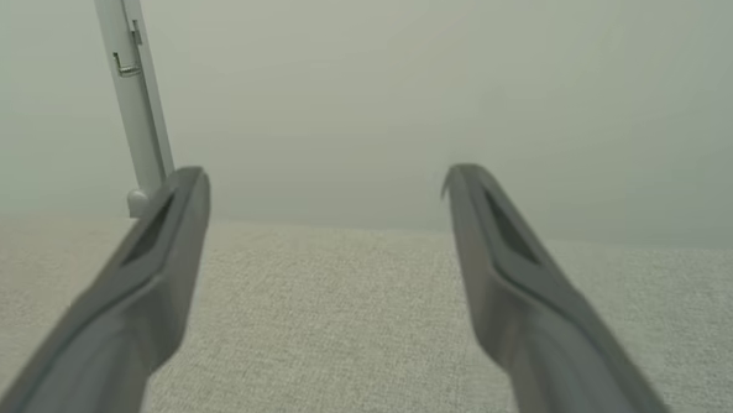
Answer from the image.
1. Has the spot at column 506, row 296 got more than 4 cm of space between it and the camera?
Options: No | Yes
Yes
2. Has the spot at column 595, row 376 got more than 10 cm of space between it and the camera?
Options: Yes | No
No
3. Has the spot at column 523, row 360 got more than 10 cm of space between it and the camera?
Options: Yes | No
No
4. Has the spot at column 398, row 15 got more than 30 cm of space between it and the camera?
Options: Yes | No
Yes
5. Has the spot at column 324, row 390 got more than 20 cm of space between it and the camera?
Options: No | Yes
Yes
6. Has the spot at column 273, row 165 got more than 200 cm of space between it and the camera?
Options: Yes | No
No
